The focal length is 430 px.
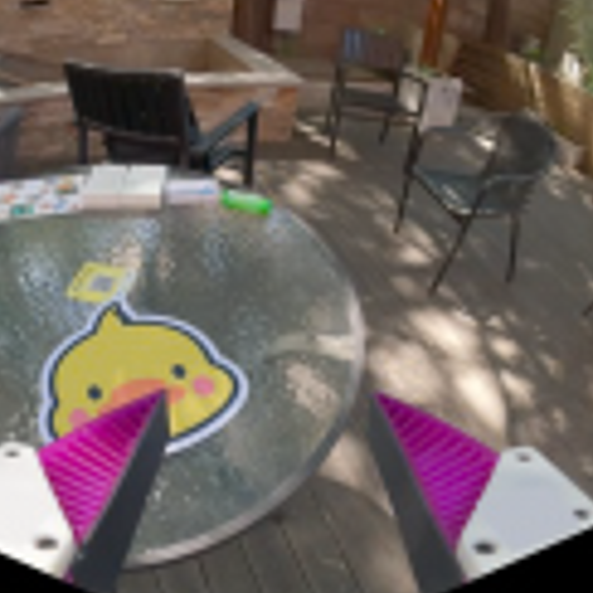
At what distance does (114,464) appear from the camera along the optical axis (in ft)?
0.347

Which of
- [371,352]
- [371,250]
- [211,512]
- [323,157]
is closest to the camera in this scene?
[211,512]

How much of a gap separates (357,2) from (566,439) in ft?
16.062

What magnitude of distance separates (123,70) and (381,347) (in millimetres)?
1299

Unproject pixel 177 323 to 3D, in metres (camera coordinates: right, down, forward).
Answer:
(-0.156, 0.038, 0.548)

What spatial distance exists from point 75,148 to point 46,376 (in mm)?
2366

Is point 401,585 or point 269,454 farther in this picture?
point 401,585

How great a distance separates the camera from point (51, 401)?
1.378 feet

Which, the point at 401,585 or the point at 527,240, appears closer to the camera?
the point at 401,585

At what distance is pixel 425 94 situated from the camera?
2434 mm

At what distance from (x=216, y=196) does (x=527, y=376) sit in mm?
1444

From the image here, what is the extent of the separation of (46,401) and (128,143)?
1.089 m

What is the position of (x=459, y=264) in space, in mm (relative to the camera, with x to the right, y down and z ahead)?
(834, -143, 2062)

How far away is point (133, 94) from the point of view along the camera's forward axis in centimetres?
109.6

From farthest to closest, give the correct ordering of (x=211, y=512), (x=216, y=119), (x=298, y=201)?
(x=216, y=119), (x=298, y=201), (x=211, y=512)

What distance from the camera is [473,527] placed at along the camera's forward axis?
0.078 metres

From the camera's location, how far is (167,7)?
10.978 feet

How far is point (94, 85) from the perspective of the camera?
43.34 inches

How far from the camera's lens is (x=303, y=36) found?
4.220 meters

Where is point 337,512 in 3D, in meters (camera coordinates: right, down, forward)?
(0.123, 0.610, 1.077)

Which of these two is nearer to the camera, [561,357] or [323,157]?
[561,357]

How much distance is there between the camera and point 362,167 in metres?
2.738

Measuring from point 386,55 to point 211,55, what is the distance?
1.845m
